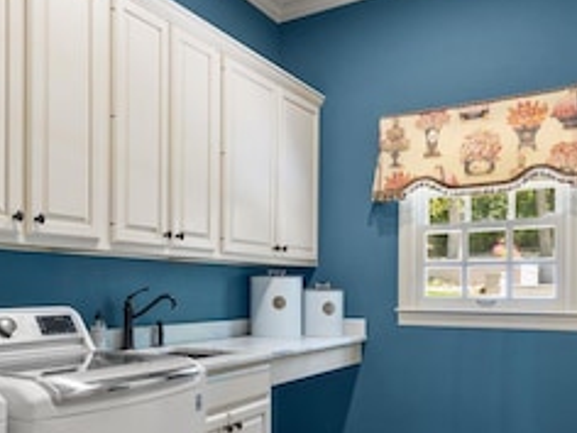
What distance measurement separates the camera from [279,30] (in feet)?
14.7

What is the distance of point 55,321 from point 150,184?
29.4 inches

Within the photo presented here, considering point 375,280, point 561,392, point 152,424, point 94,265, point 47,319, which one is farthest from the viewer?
point 375,280

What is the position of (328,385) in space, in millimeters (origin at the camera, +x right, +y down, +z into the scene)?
(251, 1111, 3952)

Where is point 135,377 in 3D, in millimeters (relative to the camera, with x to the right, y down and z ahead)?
(-439, 464, 1697)

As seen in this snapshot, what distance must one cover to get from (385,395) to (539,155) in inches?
63.6

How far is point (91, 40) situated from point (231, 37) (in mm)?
1235

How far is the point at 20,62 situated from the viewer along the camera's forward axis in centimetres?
215

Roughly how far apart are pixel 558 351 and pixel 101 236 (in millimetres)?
2458

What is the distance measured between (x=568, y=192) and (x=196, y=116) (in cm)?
201

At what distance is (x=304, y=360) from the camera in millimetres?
3222

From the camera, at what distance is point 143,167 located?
2692 millimetres

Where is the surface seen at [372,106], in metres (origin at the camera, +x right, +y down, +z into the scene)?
(0.51, -0.66, 4.05)

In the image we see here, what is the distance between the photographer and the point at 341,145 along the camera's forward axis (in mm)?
4149

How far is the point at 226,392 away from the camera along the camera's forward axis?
249cm

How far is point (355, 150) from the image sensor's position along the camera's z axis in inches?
161

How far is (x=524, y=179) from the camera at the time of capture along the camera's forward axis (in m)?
3.44

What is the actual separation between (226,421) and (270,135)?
5.76 ft

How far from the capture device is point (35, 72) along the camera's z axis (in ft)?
7.20

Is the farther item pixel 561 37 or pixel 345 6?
pixel 345 6

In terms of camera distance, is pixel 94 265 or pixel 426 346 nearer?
pixel 94 265

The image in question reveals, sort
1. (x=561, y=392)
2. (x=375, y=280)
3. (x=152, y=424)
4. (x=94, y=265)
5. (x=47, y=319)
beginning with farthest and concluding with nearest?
(x=375, y=280)
(x=561, y=392)
(x=94, y=265)
(x=47, y=319)
(x=152, y=424)

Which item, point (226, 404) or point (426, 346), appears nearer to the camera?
point (226, 404)
